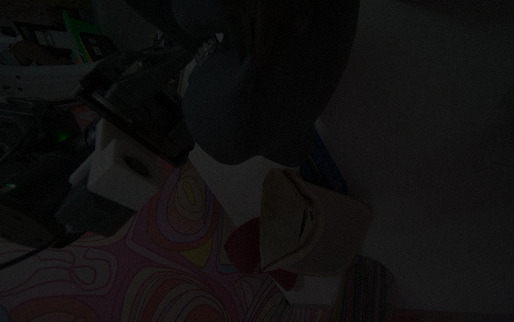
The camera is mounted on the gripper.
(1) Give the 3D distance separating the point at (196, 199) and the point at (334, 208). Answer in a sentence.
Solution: Going straight from the point at (196, 199) to the point at (334, 208) covers 53.5 centimetres.
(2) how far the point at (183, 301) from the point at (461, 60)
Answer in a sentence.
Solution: The vector from the point at (183, 301) to the point at (461, 60) has a length of 73.8 centimetres.
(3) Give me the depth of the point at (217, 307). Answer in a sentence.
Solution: The point at (217, 307) is at a depth of 57.0 centimetres.
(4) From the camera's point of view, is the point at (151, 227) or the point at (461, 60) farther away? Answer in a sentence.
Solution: For the point at (461, 60) versus the point at (151, 227), the deeper object is the point at (151, 227).
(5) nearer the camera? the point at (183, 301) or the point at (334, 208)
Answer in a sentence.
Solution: For the point at (183, 301) versus the point at (334, 208), closer to the camera is the point at (334, 208).
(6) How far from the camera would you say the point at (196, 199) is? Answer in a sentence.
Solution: The point at (196, 199) has a depth from the camera of 69.5 centimetres.
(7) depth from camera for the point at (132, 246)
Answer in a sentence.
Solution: The scene depth at the point at (132, 246) is 53.9 centimetres.
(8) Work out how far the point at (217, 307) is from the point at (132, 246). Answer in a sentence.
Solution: The distance separating the point at (217, 307) and the point at (132, 246) is roughly 31.6 centimetres.
